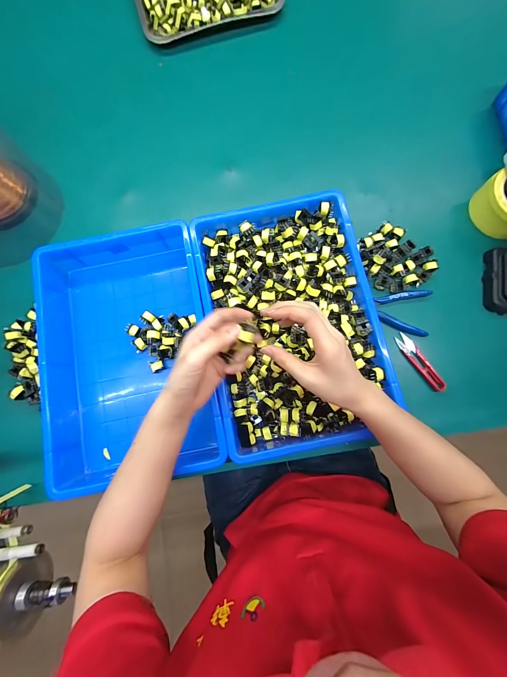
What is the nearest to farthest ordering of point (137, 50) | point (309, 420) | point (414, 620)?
point (414, 620) < point (309, 420) < point (137, 50)

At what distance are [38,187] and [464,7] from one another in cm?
89.3

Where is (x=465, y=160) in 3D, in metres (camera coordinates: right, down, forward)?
(0.375, -0.314, 0.479)

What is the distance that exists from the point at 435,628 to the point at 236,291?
39.0 cm

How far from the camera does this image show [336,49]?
0.53 m

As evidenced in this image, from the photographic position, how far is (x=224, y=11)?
51.8 cm

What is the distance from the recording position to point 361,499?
456mm

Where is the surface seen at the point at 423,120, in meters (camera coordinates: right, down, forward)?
(0.318, -0.406, 0.506)

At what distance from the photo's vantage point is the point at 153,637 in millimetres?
235

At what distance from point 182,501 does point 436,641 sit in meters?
1.13

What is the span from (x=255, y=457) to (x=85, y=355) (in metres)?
0.32

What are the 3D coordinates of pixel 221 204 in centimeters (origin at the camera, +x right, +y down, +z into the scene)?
(-6.3, -26.4, 53.5)

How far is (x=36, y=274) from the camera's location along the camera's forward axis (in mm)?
410

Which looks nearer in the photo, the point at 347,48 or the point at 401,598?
the point at 401,598

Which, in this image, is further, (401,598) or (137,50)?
(137,50)

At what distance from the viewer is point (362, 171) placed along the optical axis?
0.50 m

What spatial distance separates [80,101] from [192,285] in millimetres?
431

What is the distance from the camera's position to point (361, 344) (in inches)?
15.19

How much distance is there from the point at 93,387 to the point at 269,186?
48.7 cm

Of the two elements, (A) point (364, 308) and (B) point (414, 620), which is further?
(A) point (364, 308)

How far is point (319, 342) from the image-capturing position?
0.27 m

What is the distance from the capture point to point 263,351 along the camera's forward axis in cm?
29.6

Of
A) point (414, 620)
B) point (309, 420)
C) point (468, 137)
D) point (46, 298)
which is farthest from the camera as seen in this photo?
point (468, 137)
